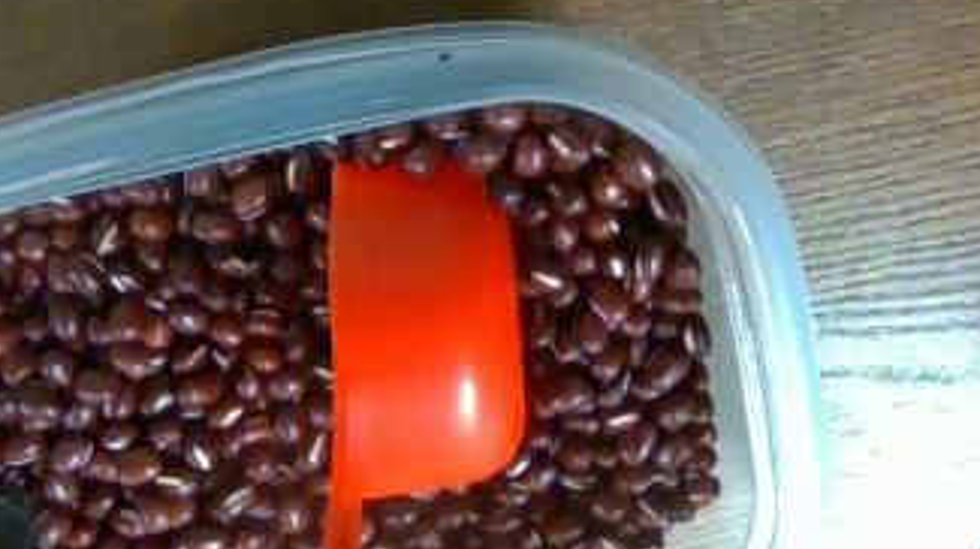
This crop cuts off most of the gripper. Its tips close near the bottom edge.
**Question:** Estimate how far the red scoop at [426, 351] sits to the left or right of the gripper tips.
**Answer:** Something like 0.6 inches to the left.

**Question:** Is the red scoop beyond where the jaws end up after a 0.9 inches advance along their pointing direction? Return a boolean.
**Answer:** True

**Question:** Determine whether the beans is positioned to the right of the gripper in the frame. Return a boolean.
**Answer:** False

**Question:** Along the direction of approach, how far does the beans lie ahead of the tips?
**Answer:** That'd be 2.5 inches.

